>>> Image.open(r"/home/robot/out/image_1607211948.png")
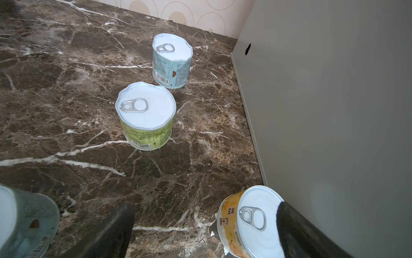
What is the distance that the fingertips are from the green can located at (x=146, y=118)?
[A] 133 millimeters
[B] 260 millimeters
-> [A]
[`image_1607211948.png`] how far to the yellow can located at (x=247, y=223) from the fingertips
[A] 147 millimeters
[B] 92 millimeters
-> [B]
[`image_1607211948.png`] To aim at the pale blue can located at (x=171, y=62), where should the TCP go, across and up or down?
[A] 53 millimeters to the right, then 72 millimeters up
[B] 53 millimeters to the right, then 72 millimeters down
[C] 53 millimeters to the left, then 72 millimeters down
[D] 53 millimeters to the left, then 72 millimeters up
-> [D]
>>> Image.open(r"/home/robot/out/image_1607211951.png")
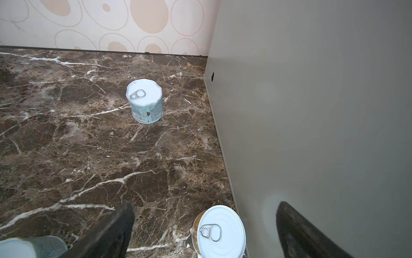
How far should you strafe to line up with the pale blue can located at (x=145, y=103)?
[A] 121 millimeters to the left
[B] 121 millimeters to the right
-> [A]
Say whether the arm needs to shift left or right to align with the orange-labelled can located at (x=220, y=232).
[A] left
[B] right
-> [B]
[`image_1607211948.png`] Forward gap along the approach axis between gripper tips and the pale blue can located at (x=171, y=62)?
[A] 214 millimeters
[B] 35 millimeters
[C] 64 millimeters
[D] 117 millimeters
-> [A]
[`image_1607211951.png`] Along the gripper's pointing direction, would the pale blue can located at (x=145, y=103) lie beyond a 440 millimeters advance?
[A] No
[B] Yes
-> [A]
